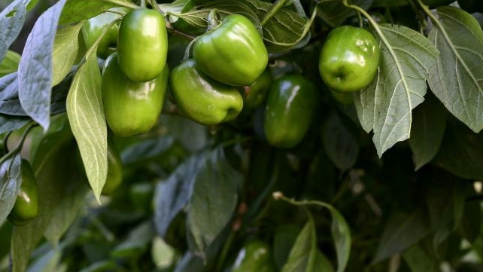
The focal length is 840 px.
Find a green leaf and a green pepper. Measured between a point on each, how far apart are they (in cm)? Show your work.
Green leaf: pixel (89, 121), depth ≈ 48.4 cm
Green pepper: pixel (131, 99), depth ≈ 48.4 cm
Offset across the image ≈ 2.7 cm
Depth offset = 48.4 - 48.4 = 0.0 cm
Total distance = √(offset across the image² + depth offset²) = √(2.7² + 0.0²) = 2.7 cm
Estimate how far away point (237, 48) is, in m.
0.465
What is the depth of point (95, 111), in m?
0.491
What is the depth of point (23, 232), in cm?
58.6
